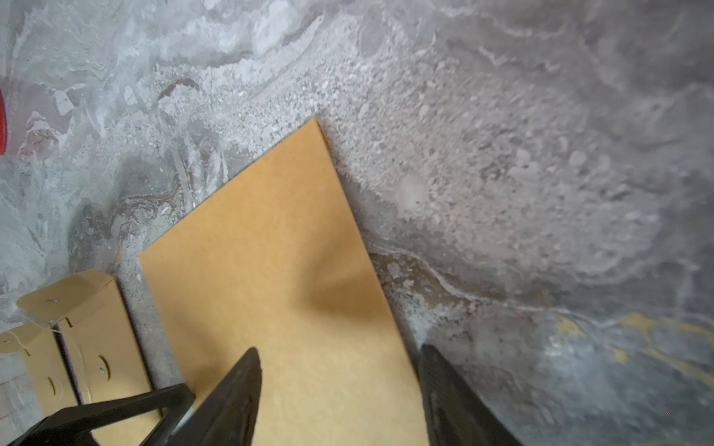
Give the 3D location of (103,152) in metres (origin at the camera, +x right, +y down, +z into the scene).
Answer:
(-0.188, -0.050, 0.196)

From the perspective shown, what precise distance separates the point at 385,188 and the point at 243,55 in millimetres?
93

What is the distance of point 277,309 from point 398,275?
0.213 ft

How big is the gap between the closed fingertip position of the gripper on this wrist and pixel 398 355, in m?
0.022

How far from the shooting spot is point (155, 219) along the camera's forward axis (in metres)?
0.173

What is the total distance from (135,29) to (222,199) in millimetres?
124

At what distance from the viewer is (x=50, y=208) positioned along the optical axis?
264mm

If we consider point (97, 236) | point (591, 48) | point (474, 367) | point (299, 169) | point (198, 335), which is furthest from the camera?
point (97, 236)

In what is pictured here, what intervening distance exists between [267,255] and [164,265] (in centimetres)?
9.7

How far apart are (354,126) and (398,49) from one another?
2.9cm

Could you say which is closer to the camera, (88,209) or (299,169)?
(299,169)

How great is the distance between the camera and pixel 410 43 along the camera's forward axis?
0.087 meters

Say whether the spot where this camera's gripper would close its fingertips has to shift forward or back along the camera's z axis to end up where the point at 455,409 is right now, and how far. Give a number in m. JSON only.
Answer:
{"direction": "back", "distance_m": 0.027}

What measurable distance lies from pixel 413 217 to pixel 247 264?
89 millimetres

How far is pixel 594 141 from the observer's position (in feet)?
0.226

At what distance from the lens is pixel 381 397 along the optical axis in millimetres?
106

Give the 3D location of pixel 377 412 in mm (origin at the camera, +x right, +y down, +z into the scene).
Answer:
(15, 77, 107)

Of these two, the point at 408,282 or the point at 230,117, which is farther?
the point at 230,117

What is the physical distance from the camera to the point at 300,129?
0.108 metres

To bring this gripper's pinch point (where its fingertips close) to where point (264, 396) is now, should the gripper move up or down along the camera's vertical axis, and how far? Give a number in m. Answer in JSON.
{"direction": "down", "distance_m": 0.041}

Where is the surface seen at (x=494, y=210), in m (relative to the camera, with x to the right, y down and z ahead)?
(0.049, -0.003, 0.081)

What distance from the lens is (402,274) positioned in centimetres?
9.7

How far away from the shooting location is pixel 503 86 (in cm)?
7.6

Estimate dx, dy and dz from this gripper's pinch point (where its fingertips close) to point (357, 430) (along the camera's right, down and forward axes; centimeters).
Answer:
(0.6, 3.8, 1.7)

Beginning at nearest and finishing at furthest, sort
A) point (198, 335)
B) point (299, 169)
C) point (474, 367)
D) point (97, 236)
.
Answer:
1. point (474, 367)
2. point (299, 169)
3. point (198, 335)
4. point (97, 236)

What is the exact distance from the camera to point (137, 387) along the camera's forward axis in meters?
0.211

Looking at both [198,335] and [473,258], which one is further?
[198,335]
